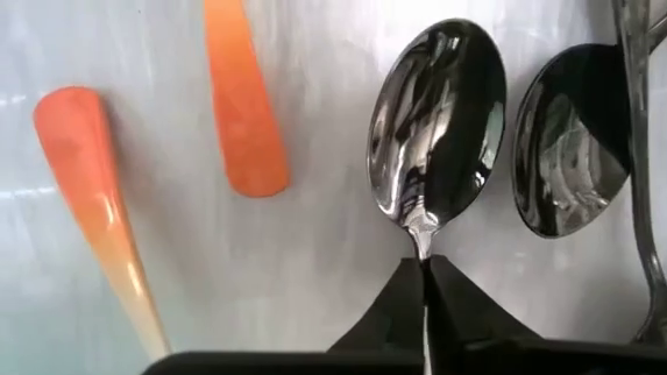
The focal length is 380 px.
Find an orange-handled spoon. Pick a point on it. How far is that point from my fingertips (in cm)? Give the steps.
Where the fingertips would meet: pixel (411, 275), depth ≈ 10.9 cm
Orange-handled spoon: pixel (71, 122), depth ≈ 9.6 cm
Ahead = object depth - fingertip depth = 9.6 - 10.9 = -1.3 cm
Right of the fingertips ≈ -8.8 cm
Down from the fingertips ≈ -4.1 cm
Distance = √(ahead² + right² + down²) = √((-1.3)² + (-8.8)² + (-4.1)²) = 9.8 cm
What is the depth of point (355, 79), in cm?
10.1
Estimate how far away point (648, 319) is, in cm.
11.6
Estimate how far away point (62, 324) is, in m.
0.113
